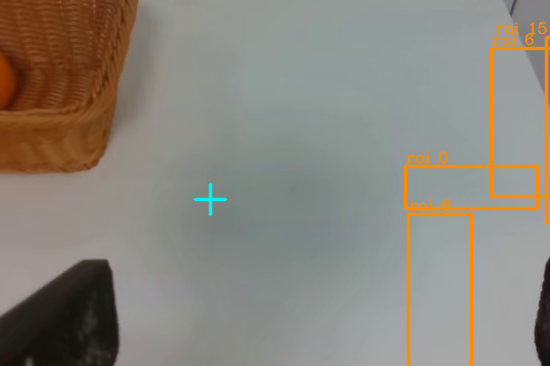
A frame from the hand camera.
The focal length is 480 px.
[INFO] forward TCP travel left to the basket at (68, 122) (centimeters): 27.0
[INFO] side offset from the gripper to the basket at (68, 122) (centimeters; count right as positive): -18.8
